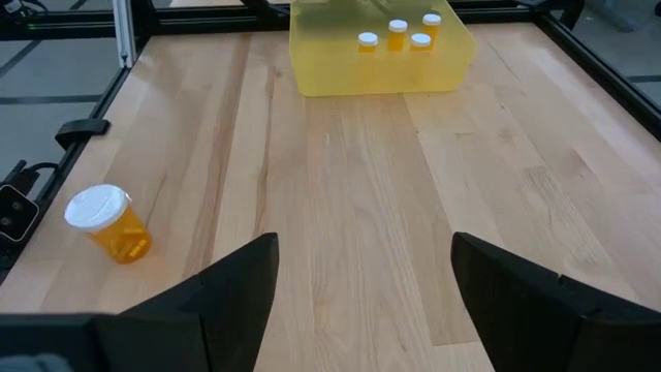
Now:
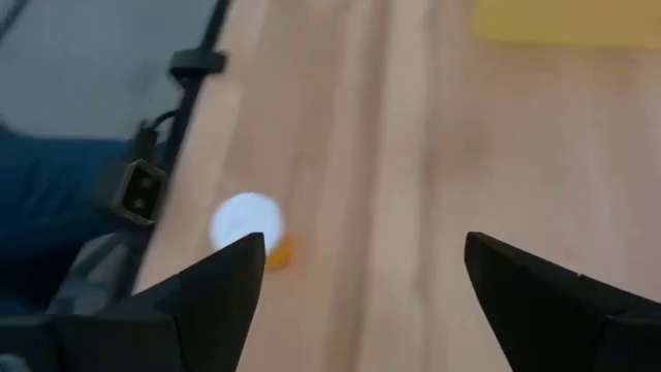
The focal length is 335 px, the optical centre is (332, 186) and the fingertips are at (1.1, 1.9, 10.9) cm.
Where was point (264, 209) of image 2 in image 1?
[113, 193]
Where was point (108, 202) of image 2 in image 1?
out of view
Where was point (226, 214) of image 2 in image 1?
[81, 200]
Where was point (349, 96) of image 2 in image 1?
[206, 140]
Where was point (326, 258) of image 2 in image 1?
[179, 252]
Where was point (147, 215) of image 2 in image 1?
[15, 235]
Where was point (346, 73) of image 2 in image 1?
[205, 127]
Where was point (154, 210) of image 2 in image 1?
[26, 232]
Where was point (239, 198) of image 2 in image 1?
[94, 188]
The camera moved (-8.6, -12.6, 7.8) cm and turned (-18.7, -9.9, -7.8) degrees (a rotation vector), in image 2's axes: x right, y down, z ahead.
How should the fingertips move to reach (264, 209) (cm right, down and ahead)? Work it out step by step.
In image 1: (113, 193)
Lens distortion: small
Without the rotation = (113, 193) rotated by (18.7, 9.9, 7.8) degrees = (186, 59)
Shift in y = 59 - 209 = -150 px
Pixels from centre = 59 - 186 = -127 px
Depth = (focal length × move down - pixels from centre × move ahead) / shift = (335 × (-12.6) - (-127) × 7.8) / (-150) = (-4221 - (-990.6)) / (-150) = -3230.4 / (-150) = 21.5 cm
Right of the camera = (x - centre x) × depth / focal length = (264 - 332) × 21.5 / 335 = -4.4 cm
Down from the camera = (y - centre y) × depth / focal length = (209 - 186) × 21.5 / 335 = 1.5 cm
Offset = (right, down, depth) - fingertips = (-4.4, 1.5, 21.5) - (1.1, 1.9, 10.9) = (-5.5, -0.4, 10.6) cm
Would closing now pinch that exact spot? no
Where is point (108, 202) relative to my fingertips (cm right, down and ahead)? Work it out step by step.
In image 1: out of view, so can't triangulate
Estimated depth ≈ 24.0 cm
Right of the camera ≈ -16.2 cm
Down from the camera ≈ 1.1 cm
Offset = (right, down, depth) - fingertips = (-16.2, 1.1, 24.0) - (1.1, 1.9, 10.9) = (-17.3, -0.8, 13.1) cm
Would closing now pinch that exact spot? no
